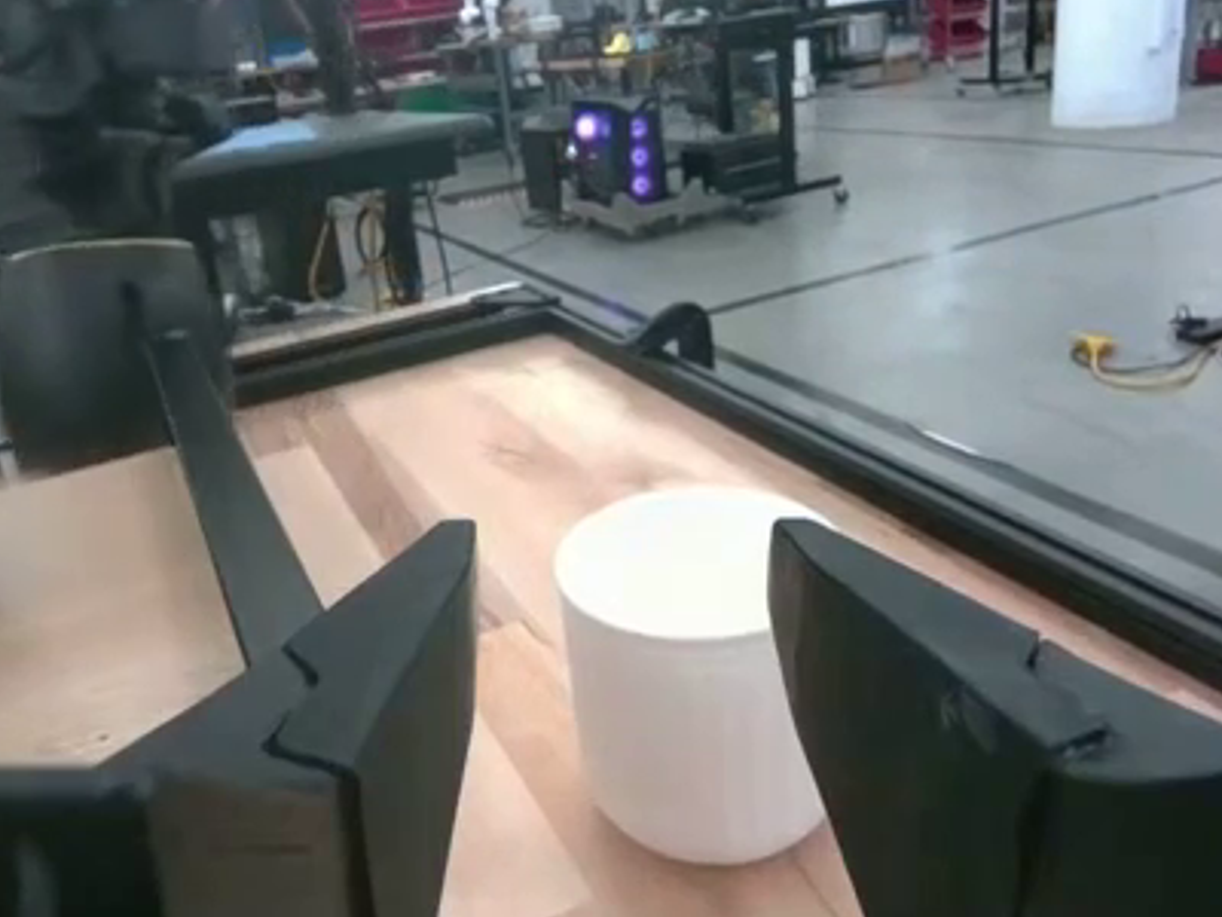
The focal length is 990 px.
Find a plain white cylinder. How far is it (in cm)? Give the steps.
Pixel: (698, 774)
Opposite edges: (688, 490), (692, 860)
Size in the image = √((692 - 688)² + (860 - 490)²) = 370 px
True size ≈ 11.6 cm
Distance = focal length · true size / size in the image = 990 · 11.6 / 370 = 31.0 cm
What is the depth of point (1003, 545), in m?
0.43
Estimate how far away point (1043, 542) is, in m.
0.43
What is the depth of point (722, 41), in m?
4.80
